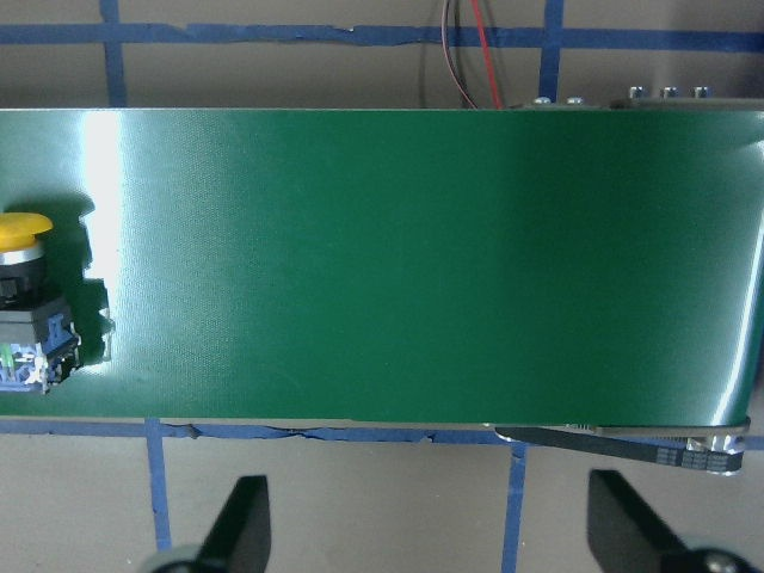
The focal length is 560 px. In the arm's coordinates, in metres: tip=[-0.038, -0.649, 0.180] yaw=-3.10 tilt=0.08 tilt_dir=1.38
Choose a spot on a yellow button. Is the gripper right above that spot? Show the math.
Yellow button: pixel (19, 227)
Going straight down, the gripper lands at: (413, 362)
Offset right in the picture ≈ -0.173 m
Offset up in the picture ≈ 0.070 m
Picture right, in the arm's axes = (cos(yaw), sin(yaw)) = (cos(-3.10), sin(-3.10)) = (-0.999, -0.042)
Picture up, in the arm's axes = (-sin(yaw), cos(yaw)) = (0.042, -0.999)
Move = offset right × picture right + offset up × picture up = -0.173 × (-0.999, -0.042) + 0.070 × (0.042, -0.999) = (0.176, -0.063) m
New position = tip + move = (-0.038, -0.649) + (0.176, -0.063) = (0.138, -0.712) m
Distance to move = √(0.176² + (-0.063)²) = 0.187 m
Lined up (within 0.02 m)? 0.187 ≥ 0.02, so no
